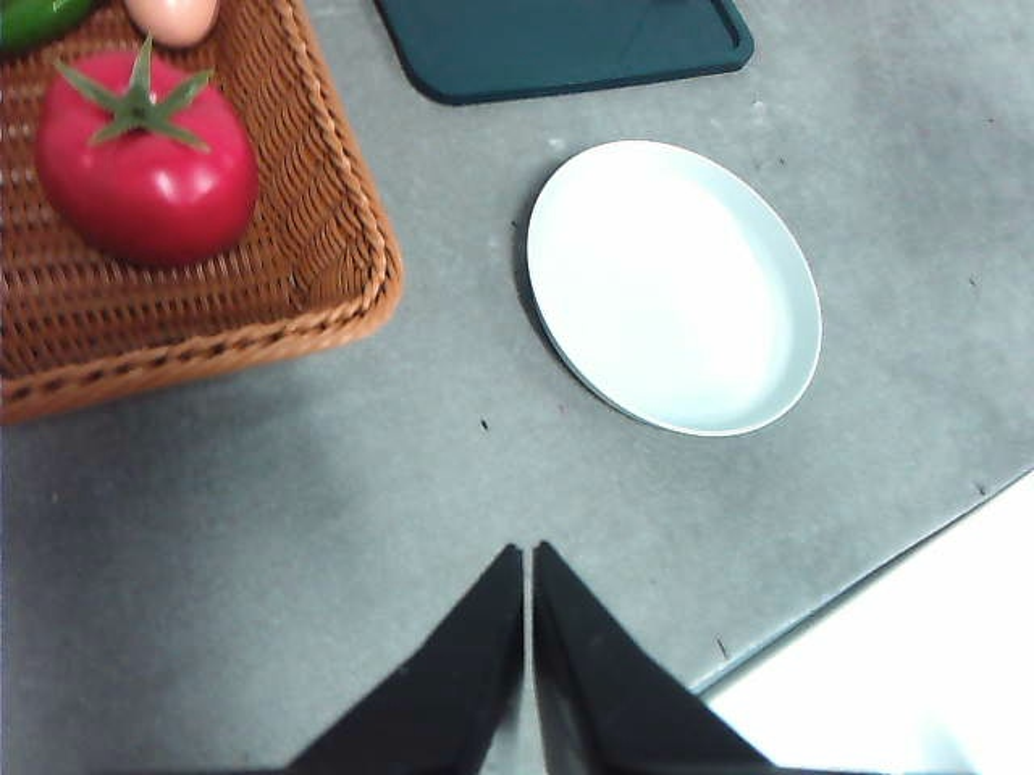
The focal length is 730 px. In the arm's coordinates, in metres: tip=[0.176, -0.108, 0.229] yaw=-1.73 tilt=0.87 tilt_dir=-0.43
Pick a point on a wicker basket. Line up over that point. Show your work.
Wicker basket: pixel (99, 330)
Going straight down, the gripper lands at: (379, 686)
Gap right in the image ≈ -0.130 m
Gap up in the image ≈ 0.135 m
Image right, in the arm's axes = (cos(yaw), sin(yaw)) = (cos(-1.73), sin(-1.73)) = (-0.159, -0.987)
Image up, in the arm's axes = (-sin(yaw), cos(yaw)) = (0.987, -0.159)
Move = gap right * image right + gap up * image up = -0.130 * (-0.159, -0.987) + 0.135 * (0.987, -0.159) = (0.154, 0.107) m
Goal = tip + move = (0.176, -0.108) + (0.154, 0.107) = (0.330, -0.001) m
Length of the move = sqrt(0.154^2 + 0.107^2) = 0.188 m
Lined up before moving (within 0.02 m)? 0.188 >= 0.02, so no
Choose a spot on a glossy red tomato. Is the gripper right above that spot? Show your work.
Glossy red tomato: pixel (155, 201)
Going straight down, the gripper lands at: (379, 686)
Gap right in the image ≈ -0.105 m
Gap up in the image ≈ 0.157 m
Image right, in the arm's axes = (cos(yaw), sin(yaw)) = (cos(-1.73), sin(-1.73)) = (-0.159, -0.987)
Image up, in the arm's axes = (-sin(yaw), cos(yaw)) = (0.987, -0.159)
Move = gap right * image right + gap up * image up = -0.105 * (-0.159, -0.987) + 0.157 * (0.987, -0.159) = (0.172, 0.079) m
Goal = tip + move = (0.176, -0.108) + (0.172, 0.079) = (0.348, -0.029) m
Length of the move = sqrt(0.172^2 + 0.079^2) = 0.189 m
Lined up (within 0.02 m)? 0.189 >= 0.02, so no
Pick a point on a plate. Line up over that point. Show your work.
Plate: pixel (676, 297)
Going straight down, the gripper lands at: (379, 686)
Gap right in the image ≈ 0.153 m
Gap up in the image ≈ 0.214 m
Image right, in the arm's axes = (cos(yaw), sin(yaw)) = (cos(-1.73), sin(-1.73)) = (-0.159, -0.987)
Image up, in the arm's axes = (-sin(yaw), cos(yaw)) = (0.987, -0.159)
Move = gap right * image right + gap up * image up = 0.153 * (-0.159, -0.987) + 0.214 * (0.987, -0.159) = (0.187, -0.185) m
Goal = tip + move = (0.176, -0.108) + (0.187, -0.185) = (0.363, -0.293) m
Length of the move = sqrt(0.187^2 + (-0.185)^2) = 0.263 m
Lined up before moving (within 0.02 m)? 0.263 >= 0.02, so no
